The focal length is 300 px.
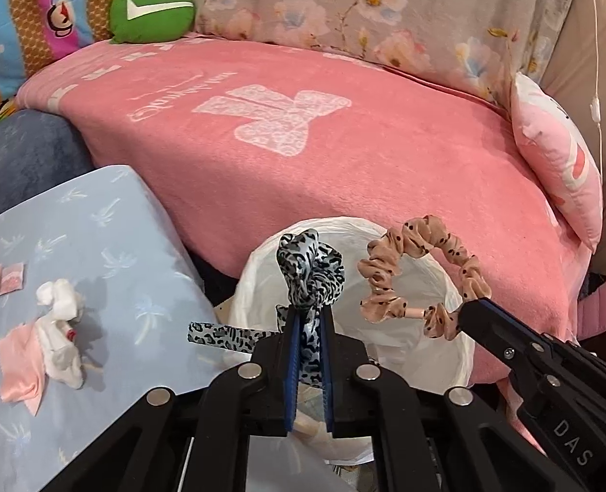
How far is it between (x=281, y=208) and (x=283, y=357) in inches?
12.23

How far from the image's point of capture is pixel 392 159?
42.6cm

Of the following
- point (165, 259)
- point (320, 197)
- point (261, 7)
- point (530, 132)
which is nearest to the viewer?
point (165, 259)

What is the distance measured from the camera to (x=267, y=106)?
48.0 centimetres

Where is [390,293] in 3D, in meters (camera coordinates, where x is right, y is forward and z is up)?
(0.047, 0.156, -0.026)

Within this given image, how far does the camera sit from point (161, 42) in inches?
33.04

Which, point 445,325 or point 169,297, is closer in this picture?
point 445,325

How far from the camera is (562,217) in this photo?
522mm

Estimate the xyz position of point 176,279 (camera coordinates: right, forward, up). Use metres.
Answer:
(-0.131, 0.288, -0.035)

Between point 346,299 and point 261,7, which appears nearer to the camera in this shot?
point 346,299

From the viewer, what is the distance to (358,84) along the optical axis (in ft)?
2.049

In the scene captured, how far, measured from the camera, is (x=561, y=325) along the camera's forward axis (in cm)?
29.4

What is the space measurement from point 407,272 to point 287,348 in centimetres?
29.8

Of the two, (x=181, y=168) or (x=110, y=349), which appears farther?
(x=181, y=168)

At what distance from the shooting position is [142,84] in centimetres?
51.7

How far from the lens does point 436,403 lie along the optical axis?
67 millimetres

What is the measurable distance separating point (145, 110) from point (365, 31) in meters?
0.686

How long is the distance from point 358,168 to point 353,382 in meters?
0.355

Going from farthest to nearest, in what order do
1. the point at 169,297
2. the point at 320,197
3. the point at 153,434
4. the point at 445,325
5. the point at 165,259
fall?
the point at 320,197 → the point at 165,259 → the point at 169,297 → the point at 445,325 → the point at 153,434

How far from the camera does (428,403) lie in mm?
68

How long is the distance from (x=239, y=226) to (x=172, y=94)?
314mm

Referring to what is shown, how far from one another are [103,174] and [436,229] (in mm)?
459

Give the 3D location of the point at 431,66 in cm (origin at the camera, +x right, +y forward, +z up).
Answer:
(38.0, 71.1, 53.4)
